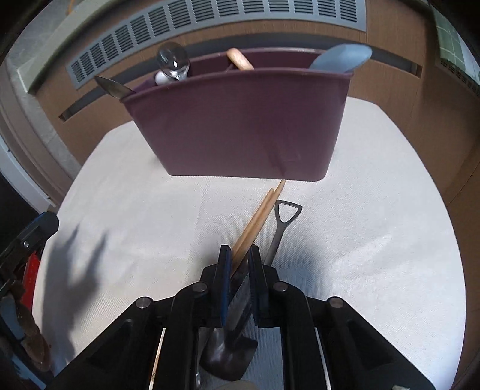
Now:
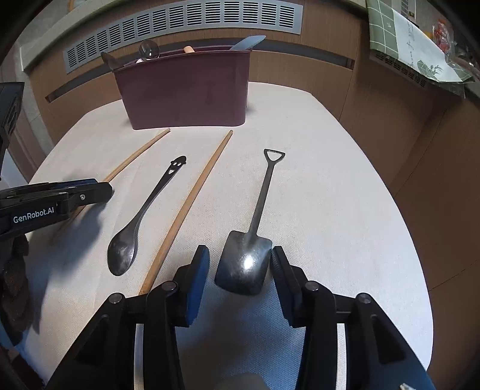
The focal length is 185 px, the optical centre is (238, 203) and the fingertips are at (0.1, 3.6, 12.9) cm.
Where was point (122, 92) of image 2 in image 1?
[141, 128]
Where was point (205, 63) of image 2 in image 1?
[273, 90]
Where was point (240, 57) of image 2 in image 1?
[336, 85]
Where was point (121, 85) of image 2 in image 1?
[137, 120]
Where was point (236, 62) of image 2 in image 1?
[329, 92]
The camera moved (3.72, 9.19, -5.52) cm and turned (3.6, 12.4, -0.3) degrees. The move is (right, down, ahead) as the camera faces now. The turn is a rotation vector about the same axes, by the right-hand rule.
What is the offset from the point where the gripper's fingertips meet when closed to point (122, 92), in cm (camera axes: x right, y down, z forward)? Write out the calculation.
Match in image 1: (141, 128)
Lens distortion: too large to triangulate
Estimated depth ≈ 18.4 cm
Right of the camera ≈ -16.0 cm
Down from the camera ≈ -15.4 cm
Offset = (right, down, depth) - fingertips = (-16.0, -15.4, 18.4) - (0.1, 3.6, 12.9) = (-16.1, -19.0, 5.5) cm
Between the fingers? no
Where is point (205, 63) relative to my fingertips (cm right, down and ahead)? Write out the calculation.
Match in image 1: (273, 90)
Lens distortion: too large to triangulate
Estimated depth ≈ 16.0 cm
Right of the camera ≈ -3.6 cm
Down from the camera ≈ -15.6 cm
Offset = (right, down, depth) - fingertips = (-3.6, -15.6, 16.0) - (0.1, 3.6, 12.9) = (-3.7, -19.2, 3.1) cm
Between the fingers? no
